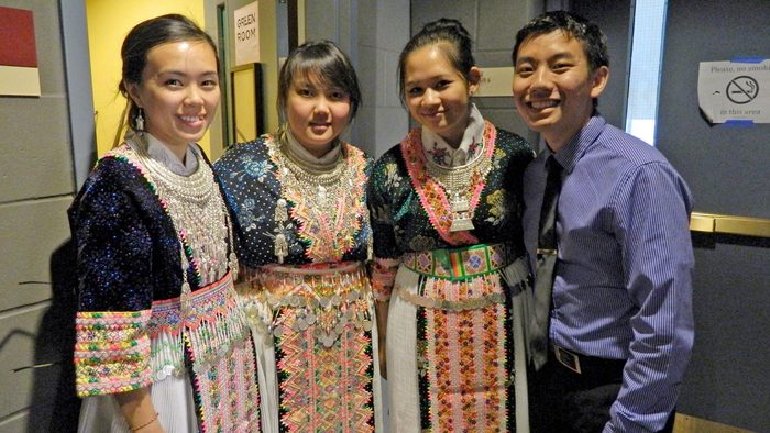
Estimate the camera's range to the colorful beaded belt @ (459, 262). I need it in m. About 1.66 m.
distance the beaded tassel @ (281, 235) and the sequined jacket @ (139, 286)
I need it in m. About 0.39 m.
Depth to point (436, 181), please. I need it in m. About 1.67 m.
